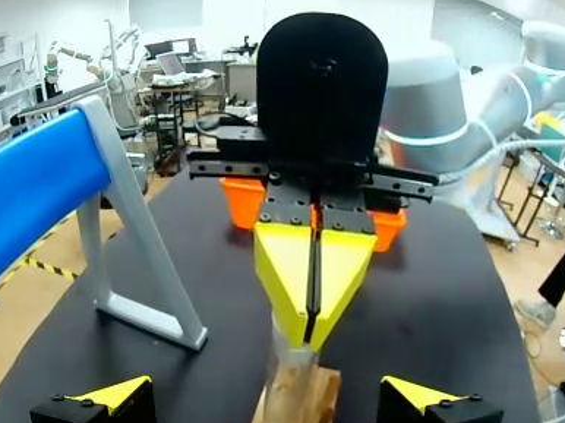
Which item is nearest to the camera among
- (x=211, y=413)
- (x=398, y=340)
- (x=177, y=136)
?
(x=211, y=413)

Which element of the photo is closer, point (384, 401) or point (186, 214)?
point (384, 401)

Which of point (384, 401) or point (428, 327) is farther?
point (428, 327)

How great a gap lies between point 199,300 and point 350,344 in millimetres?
199

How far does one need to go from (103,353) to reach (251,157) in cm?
30.2

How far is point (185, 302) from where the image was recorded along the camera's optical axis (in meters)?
0.296

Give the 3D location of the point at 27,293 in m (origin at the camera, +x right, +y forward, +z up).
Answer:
(-1.439, 1.273, -0.389)

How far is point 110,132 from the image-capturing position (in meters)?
0.213

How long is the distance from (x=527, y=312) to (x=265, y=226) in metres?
1.963

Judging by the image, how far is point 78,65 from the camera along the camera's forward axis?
3.889 m

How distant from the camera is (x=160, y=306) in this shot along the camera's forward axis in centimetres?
36.8

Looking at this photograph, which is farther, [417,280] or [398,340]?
[417,280]

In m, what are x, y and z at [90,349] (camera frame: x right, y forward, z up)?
(-0.234, 0.296, -0.157)

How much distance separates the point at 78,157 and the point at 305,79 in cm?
16.5

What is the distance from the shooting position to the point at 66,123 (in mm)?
180

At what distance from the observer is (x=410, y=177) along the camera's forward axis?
0.165m

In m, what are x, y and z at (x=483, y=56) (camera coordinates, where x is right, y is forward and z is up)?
(3.370, 3.984, 2.807)

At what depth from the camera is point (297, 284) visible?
0.098 m

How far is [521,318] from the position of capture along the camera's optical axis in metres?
1.336

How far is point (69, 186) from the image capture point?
0.182 meters

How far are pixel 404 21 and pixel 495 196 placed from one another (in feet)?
10.522

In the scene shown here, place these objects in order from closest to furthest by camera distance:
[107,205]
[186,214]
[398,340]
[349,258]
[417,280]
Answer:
1. [349,258]
2. [398,340]
3. [417,280]
4. [186,214]
5. [107,205]
